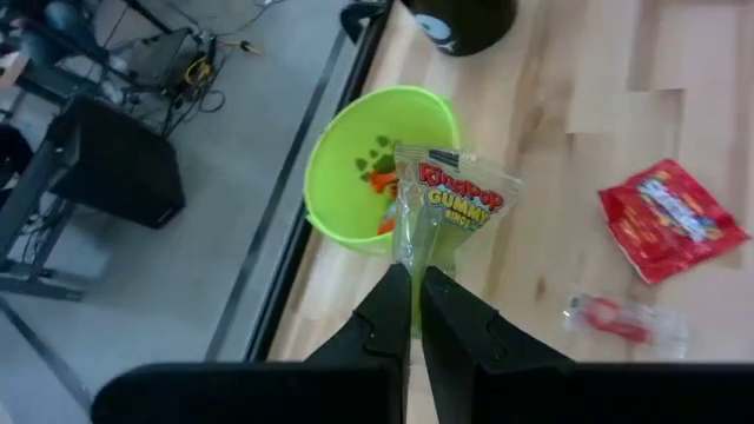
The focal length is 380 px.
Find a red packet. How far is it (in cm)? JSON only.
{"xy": [672, 225], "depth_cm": 29.0}
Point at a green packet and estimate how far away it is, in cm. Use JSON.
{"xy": [456, 189], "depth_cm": 10.2}
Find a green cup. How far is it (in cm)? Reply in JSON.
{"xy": [402, 113], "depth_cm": 36.2}
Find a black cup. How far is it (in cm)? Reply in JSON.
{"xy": [464, 24], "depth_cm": 41.4}
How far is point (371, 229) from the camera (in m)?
0.389
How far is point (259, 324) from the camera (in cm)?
44.7
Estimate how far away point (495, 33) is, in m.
0.435
